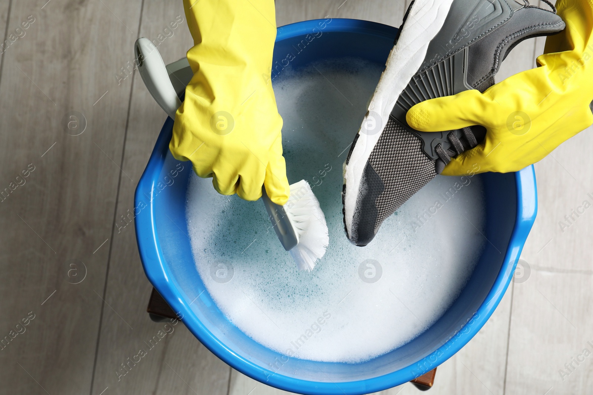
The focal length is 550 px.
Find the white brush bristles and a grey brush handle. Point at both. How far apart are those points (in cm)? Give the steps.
White brush bristles: at (307, 226), depth ≈ 51.1 cm
Grey brush handle: at (156, 76), depth ≈ 44.7 cm
Gap across the image ≈ 17.6 cm
Depth gap = 51.1 - 44.7 = 6.4 cm
Total distance = √(gap across the image² + depth gap²) = √(17.6² + 6.4²) = 18.7 cm
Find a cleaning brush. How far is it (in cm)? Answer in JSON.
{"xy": [283, 218], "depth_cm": 49.3}
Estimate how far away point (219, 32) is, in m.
0.45
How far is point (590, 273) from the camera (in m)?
0.69
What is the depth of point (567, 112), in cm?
47.6
